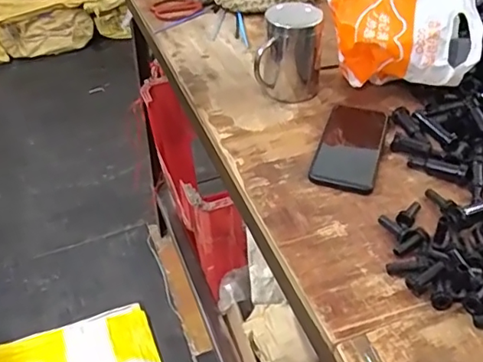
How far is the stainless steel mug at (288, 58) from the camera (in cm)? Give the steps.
Opposite edges: (291, 1), (283, 102)
Physical span ≈ 13.9 cm
Apparent span = sqrt((291 - 283)^2 + (102 - 1)^2) = 101 px
Focal length ≈ 540 px
Distance = focal length * physical span / apparent span = 540 * 13.9 / 101 = 74.3 cm
